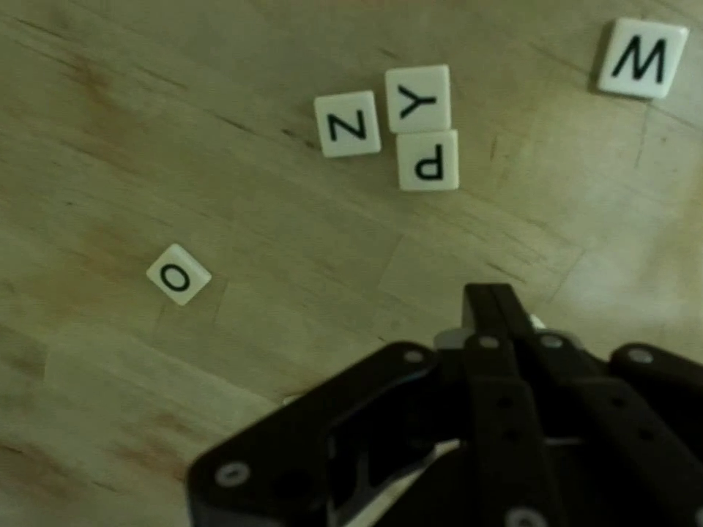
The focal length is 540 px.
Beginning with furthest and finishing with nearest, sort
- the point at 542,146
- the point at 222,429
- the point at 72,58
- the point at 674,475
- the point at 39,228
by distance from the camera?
the point at 222,429
the point at 39,228
the point at 72,58
the point at 542,146
the point at 674,475

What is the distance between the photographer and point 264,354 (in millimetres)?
217

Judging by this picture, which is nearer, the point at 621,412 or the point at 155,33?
the point at 621,412

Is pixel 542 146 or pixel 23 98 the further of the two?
pixel 23 98

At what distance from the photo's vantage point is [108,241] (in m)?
0.210

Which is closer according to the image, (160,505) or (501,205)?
(160,505)

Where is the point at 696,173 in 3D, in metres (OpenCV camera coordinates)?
(0.103, -0.027, 0.154)

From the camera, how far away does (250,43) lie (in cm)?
16.8

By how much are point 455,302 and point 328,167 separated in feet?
0.212

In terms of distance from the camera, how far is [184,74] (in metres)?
0.176

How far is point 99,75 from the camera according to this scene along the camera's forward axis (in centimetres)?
18.3

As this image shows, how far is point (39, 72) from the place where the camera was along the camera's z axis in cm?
18.7

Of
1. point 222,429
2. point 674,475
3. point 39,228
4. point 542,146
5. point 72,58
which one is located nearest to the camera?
point 674,475

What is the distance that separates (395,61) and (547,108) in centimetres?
4.7

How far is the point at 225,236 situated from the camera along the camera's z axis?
0.198 m

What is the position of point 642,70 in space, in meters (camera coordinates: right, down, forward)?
(0.080, -0.053, 0.142)

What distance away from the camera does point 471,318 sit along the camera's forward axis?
0.147 m

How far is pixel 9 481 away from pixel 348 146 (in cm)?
25.5

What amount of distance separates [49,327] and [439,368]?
0.185 metres

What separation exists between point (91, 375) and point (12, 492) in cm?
10.5

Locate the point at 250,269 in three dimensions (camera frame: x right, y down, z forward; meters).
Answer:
(-0.037, 0.002, 0.202)

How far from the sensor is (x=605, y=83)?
14.6 cm

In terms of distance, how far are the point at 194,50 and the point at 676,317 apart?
180mm
